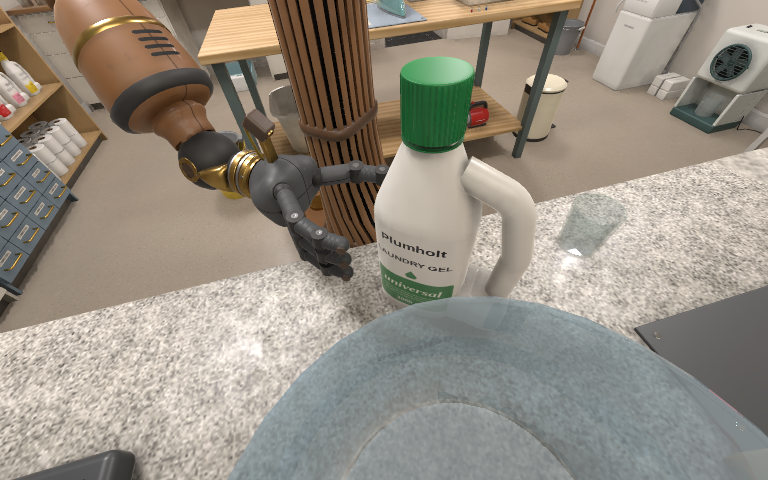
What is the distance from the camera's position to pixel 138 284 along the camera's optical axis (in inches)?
60.88

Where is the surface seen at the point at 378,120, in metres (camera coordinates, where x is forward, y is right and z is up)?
(2.062, -0.037, 0.807)

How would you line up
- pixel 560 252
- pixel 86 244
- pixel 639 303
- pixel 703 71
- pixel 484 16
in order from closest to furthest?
pixel 639 303 → pixel 560 252 → pixel 484 16 → pixel 86 244 → pixel 703 71

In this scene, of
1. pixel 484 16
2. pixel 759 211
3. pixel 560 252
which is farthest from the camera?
pixel 484 16

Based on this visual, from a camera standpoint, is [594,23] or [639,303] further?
[594,23]

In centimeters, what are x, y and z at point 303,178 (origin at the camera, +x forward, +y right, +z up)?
(35.6, -9.4, 7.2)

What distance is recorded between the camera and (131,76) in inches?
12.81

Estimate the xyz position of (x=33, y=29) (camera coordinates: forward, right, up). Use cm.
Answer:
(240.5, -276.2, 165.9)

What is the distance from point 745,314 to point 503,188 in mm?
362

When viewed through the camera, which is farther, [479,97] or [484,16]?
[479,97]

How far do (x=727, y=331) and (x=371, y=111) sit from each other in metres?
0.966

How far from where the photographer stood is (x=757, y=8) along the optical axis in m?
1.999

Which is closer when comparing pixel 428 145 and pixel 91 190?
pixel 428 145

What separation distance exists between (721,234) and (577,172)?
1.730 m

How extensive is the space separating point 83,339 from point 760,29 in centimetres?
333.6

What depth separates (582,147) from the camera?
6.902 feet

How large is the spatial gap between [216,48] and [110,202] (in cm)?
144.9

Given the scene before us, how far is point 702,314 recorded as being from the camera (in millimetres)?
349

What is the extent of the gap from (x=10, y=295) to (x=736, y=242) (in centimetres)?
256.1

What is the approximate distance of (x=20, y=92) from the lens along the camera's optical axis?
1968mm

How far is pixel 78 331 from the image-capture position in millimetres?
386

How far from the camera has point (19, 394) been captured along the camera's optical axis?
0.339 m

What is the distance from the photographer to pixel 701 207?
466mm
